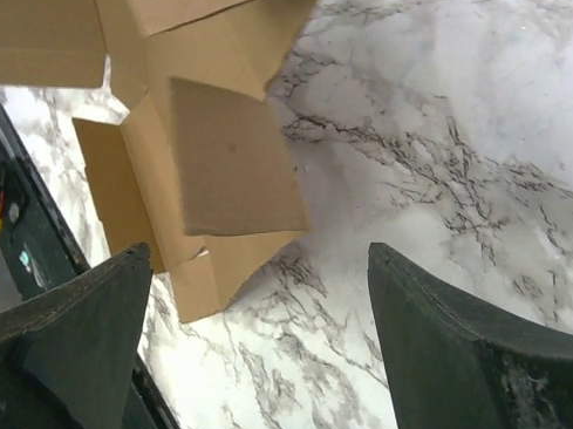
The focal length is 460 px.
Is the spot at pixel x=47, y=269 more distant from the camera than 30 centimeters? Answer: Yes.
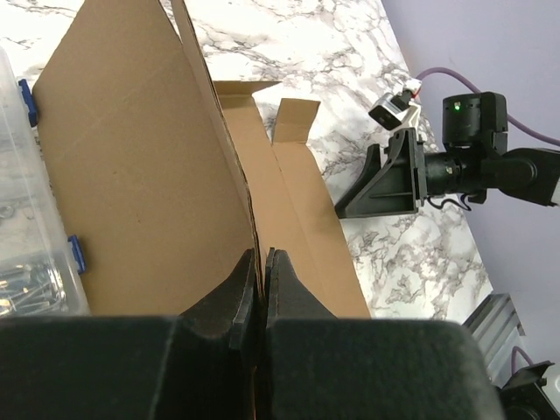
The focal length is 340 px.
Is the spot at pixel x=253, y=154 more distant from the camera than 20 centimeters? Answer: Yes.
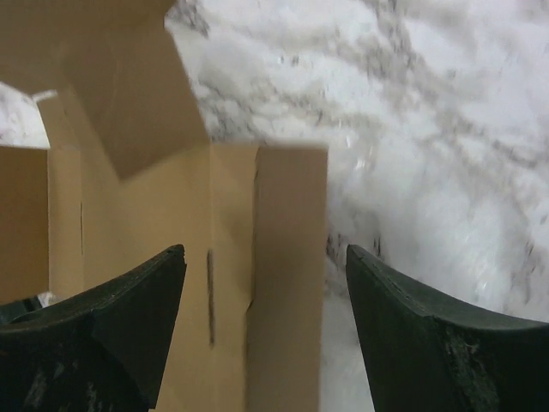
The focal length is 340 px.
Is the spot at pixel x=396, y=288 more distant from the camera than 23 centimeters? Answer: No.
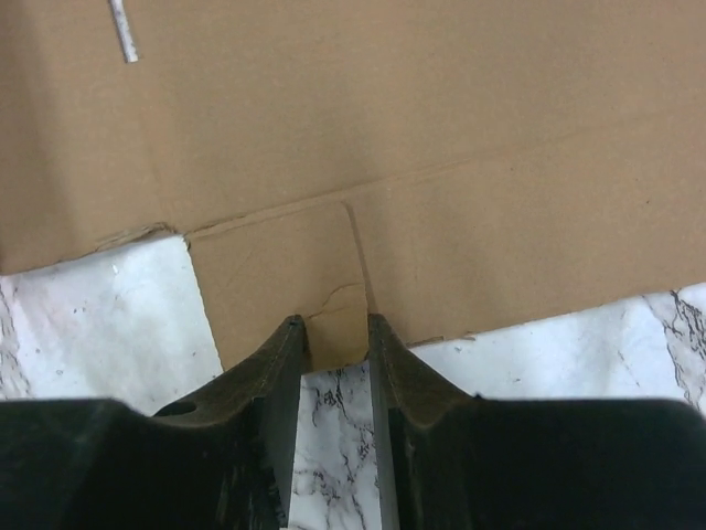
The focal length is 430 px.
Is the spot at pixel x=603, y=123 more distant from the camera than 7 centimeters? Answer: Yes.
